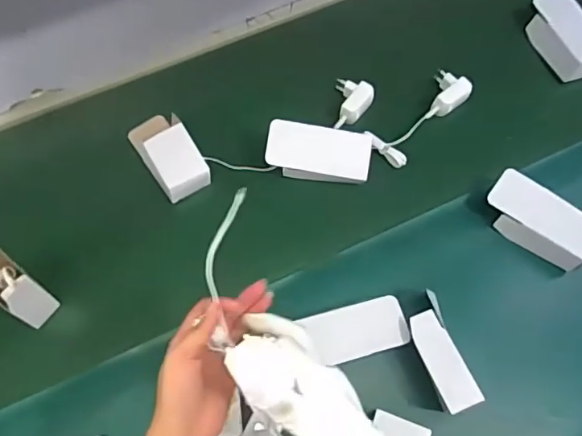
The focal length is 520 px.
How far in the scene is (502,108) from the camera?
3.197 feet

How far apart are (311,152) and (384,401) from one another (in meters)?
0.347

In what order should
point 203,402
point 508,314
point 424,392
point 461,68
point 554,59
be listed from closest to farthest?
1. point 203,402
2. point 424,392
3. point 508,314
4. point 554,59
5. point 461,68

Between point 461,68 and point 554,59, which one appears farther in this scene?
point 461,68

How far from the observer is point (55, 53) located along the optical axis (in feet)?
2.497

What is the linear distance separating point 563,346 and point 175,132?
620mm

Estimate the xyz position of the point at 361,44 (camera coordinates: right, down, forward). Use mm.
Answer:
(157, -388, 1169)

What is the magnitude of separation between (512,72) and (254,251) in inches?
22.99

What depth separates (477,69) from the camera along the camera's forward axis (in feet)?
3.342

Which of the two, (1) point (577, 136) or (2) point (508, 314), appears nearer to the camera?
(2) point (508, 314)

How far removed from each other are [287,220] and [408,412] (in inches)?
12.39

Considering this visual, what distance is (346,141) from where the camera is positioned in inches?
28.66

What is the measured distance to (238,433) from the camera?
2.035ft

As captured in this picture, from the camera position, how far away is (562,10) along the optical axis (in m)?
0.845

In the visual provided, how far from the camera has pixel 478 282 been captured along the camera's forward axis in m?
0.749

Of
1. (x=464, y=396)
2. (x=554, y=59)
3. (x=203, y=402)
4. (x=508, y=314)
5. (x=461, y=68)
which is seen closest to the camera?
(x=203, y=402)

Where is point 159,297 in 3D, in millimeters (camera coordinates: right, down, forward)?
(-201, 121, 784)

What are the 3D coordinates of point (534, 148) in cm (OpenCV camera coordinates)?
(41.3, -11.8, 90.2)

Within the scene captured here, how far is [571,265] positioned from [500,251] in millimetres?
89

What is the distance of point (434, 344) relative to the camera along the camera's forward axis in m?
0.624

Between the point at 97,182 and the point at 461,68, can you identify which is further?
the point at 461,68

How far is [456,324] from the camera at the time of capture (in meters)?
0.747

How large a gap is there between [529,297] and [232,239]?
17.16 inches
